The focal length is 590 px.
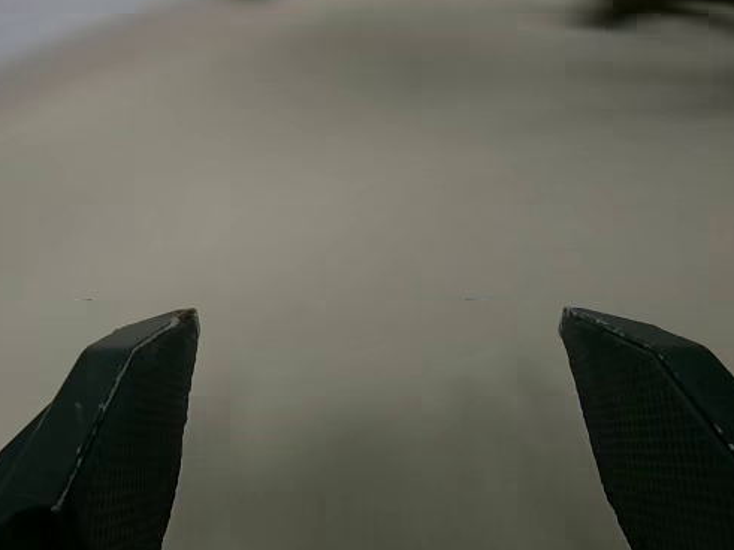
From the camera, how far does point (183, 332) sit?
0.093 m

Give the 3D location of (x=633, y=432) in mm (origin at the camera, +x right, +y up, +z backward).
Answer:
(36, -21, -82)

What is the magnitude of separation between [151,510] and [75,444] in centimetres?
1.9

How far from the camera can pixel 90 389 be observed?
2.62 inches

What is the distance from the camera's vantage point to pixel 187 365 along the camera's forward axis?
0.093 m

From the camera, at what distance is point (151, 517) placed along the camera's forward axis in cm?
7.4

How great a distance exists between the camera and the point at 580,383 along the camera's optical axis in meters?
0.098

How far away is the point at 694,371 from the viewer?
0.242 feet

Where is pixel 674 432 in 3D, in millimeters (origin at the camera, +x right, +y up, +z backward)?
(36, -19, -72)

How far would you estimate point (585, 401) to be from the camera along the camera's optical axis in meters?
0.096

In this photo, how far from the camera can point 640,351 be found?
80 millimetres

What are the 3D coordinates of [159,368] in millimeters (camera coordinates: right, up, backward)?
(-29, -13, -82)

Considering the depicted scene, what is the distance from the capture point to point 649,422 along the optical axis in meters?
0.077
